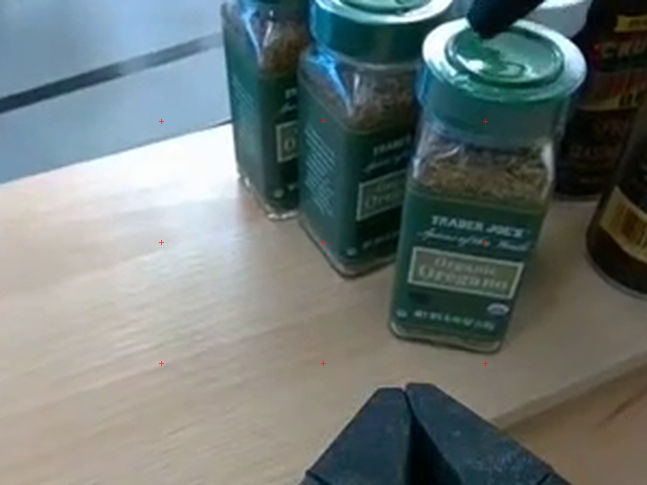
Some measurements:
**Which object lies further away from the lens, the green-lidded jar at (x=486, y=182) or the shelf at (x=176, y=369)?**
The shelf.

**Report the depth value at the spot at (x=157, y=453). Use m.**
0.227 meters.

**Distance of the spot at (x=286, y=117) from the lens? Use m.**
0.264 meters.

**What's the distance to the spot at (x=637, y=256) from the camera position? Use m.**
0.263 meters.

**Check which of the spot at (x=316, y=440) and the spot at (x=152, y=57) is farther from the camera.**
The spot at (x=152, y=57).

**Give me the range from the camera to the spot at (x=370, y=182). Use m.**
0.246 meters.

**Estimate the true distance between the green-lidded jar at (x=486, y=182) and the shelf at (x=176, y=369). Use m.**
0.127 meters.

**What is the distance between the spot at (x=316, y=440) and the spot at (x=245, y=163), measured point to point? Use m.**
0.131 meters.

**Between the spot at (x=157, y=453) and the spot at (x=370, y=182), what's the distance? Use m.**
0.116 meters.

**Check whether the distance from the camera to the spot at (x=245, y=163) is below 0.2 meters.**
No.

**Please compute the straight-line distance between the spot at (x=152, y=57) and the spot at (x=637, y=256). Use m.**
1.957 meters.

